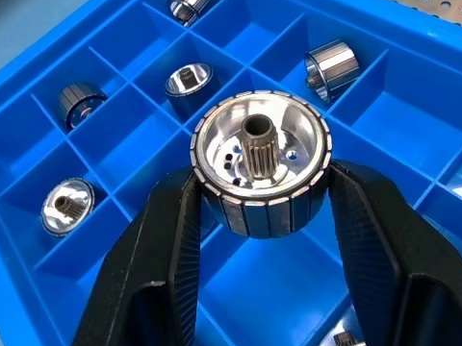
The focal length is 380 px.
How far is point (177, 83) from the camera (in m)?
0.250
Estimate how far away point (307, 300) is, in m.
0.194
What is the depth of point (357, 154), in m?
0.200
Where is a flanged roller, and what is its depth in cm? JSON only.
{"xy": [260, 152], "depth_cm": 9.6}
